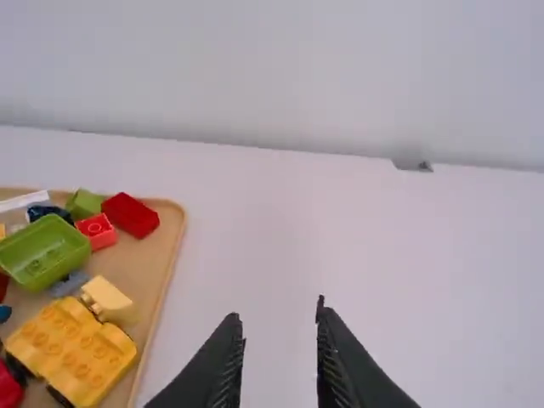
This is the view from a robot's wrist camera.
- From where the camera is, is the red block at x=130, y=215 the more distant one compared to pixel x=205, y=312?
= Yes.
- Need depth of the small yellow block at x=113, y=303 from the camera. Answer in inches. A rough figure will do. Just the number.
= 11
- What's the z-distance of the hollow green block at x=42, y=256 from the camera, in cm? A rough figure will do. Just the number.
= 31
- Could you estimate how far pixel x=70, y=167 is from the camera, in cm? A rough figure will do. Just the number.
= 48
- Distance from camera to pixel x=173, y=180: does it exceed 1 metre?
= No.
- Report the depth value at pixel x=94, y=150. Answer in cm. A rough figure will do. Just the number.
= 51
